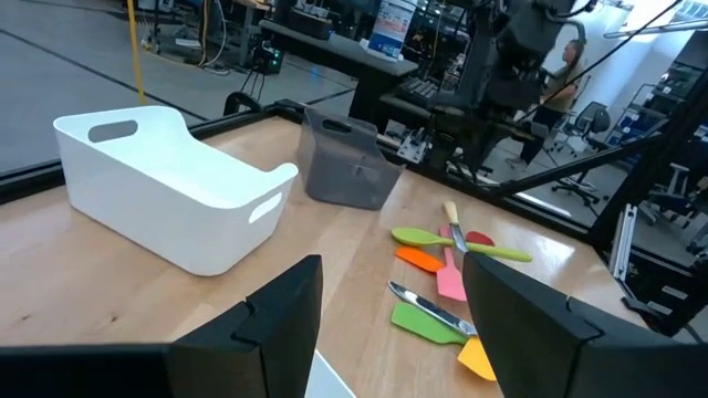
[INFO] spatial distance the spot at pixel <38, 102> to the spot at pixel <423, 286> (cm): 294.2
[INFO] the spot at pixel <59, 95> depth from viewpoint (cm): 245.2
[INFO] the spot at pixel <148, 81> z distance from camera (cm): 318.9
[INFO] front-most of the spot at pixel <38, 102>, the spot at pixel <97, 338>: spot at pixel <97, 338>
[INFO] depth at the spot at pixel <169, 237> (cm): 30.1
